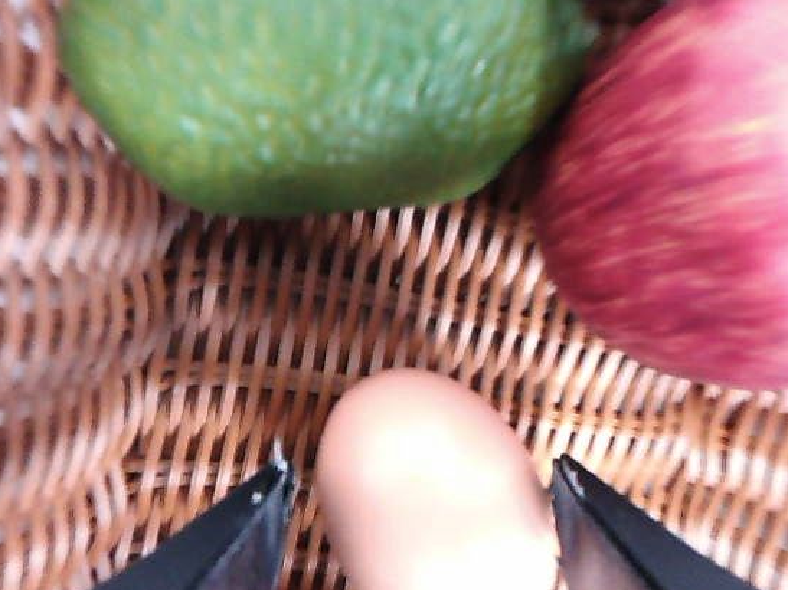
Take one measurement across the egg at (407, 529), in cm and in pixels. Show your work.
Actual size: about 4.2 cm
Edge pixels: (340, 563), (532, 467)
Size in the image = sqrt((532 - 340)^2 + (563 - 467)^2) = 215 px
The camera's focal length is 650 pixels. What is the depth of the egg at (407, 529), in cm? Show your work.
Distance from the camera = focal length * actual size / size in the image = 650 * 4.2 / 215 = 12.7 cm
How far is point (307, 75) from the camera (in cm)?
8.8
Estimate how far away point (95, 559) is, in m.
0.141
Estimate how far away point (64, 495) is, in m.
0.128
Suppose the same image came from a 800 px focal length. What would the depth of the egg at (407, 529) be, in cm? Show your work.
Distance from the camera = focal length * actual size / size in the image = 800 * 4.2 / 215 = 15.6 cm
